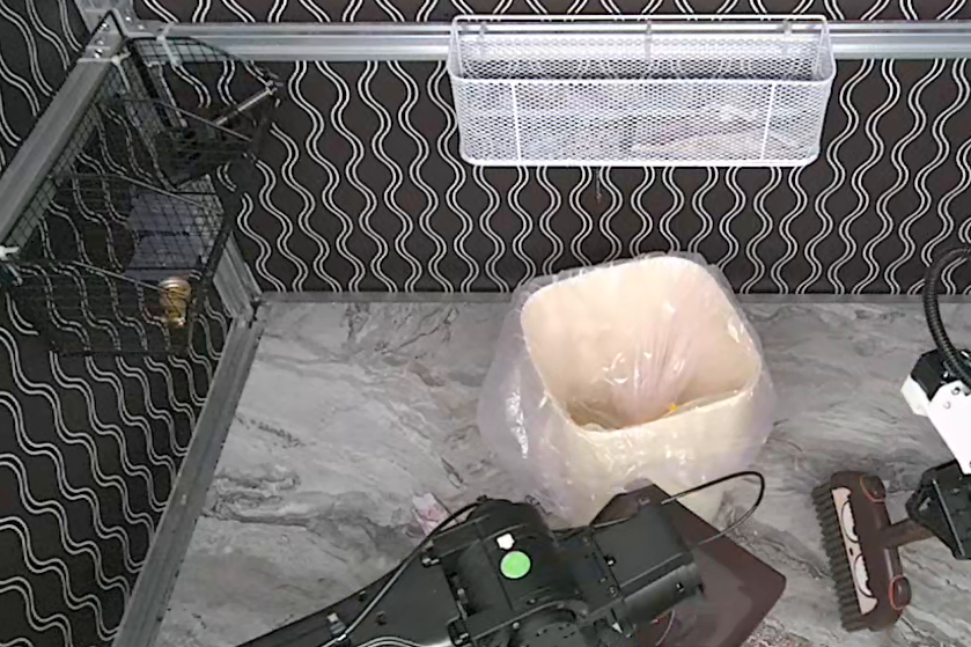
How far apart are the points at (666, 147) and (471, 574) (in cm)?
59.7
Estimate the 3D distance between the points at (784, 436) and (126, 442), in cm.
77.2
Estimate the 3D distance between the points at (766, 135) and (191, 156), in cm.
62.0
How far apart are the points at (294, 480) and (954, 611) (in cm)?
77.2
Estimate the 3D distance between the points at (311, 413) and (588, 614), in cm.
75.3
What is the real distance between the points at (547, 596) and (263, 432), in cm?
76.1
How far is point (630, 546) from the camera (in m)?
0.515
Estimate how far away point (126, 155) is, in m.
1.003
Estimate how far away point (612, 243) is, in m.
1.204
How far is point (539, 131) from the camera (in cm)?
90.0
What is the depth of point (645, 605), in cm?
52.0
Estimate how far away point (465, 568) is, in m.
0.454
